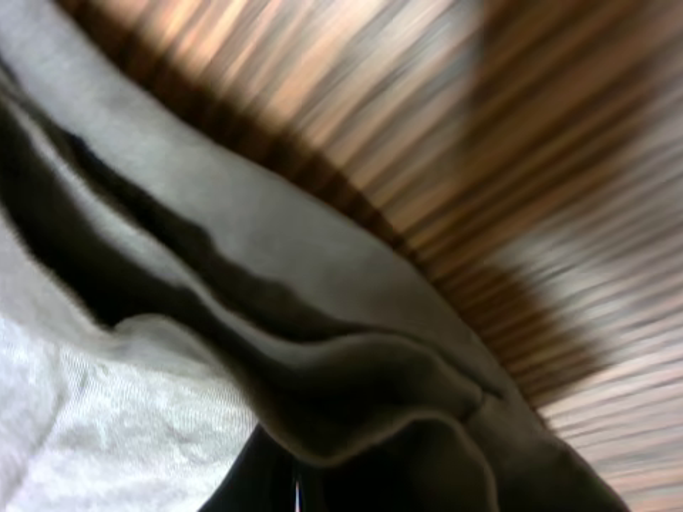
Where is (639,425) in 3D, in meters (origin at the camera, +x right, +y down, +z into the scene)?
(0.051, 0.029, 0.084)

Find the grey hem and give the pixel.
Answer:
(316, 354)

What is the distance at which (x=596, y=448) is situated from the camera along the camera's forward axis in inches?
3.56

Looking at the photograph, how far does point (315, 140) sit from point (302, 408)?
4.9 cm

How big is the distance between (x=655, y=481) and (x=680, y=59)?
7.7 cm

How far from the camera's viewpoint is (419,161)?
6.6cm

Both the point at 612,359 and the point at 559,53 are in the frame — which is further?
the point at 612,359

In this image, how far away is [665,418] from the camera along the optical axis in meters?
0.08

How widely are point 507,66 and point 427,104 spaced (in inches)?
0.40

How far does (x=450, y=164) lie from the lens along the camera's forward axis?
0.215ft

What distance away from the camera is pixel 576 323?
7.5cm

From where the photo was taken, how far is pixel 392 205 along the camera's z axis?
2.81 inches

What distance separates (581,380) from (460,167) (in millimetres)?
44

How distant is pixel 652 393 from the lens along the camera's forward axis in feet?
0.26

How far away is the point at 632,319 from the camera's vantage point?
0.07 metres

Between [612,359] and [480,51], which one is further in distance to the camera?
[612,359]

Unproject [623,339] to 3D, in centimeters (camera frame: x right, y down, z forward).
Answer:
(4.3, 1.3, 7.5)
